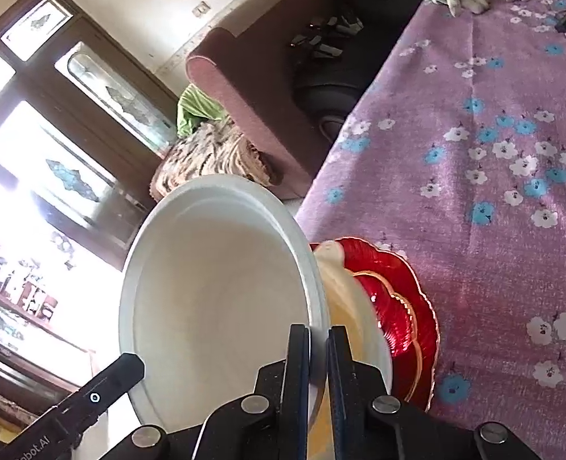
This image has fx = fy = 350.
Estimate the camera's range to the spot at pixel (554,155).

22.6 cm

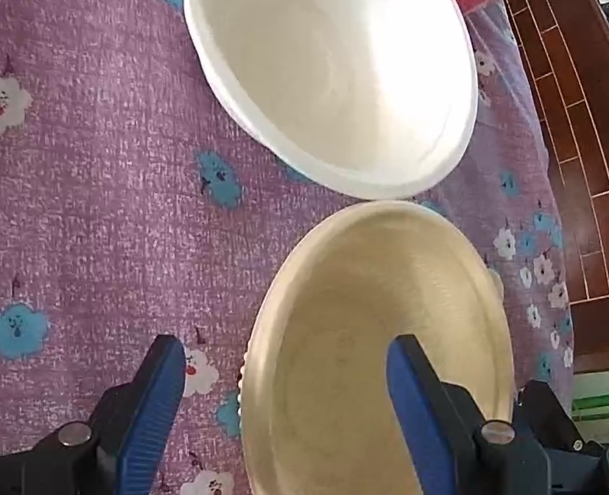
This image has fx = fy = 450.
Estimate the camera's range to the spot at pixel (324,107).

21.1 cm

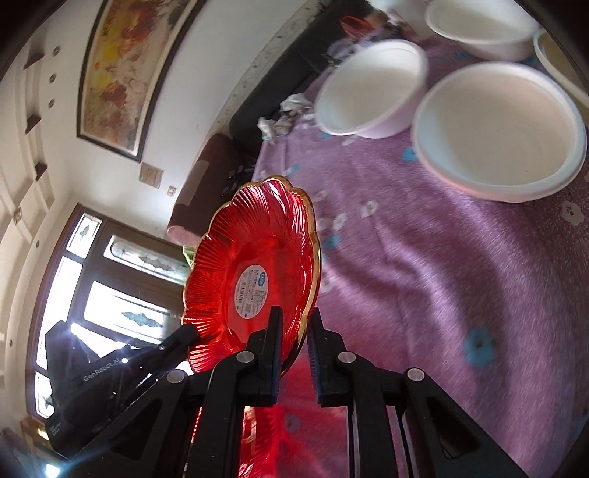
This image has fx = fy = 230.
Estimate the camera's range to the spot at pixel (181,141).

177.2 cm

